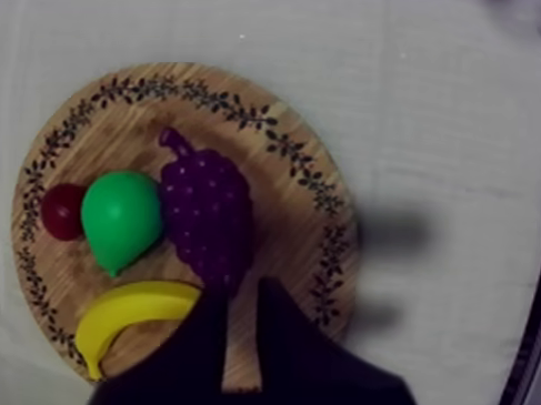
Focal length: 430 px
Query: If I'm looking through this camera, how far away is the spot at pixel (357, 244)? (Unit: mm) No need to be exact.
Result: ~326 mm
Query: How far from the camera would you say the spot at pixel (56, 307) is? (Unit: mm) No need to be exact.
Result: ~378 mm
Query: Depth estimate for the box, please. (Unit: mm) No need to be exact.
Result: I can't spot any box.
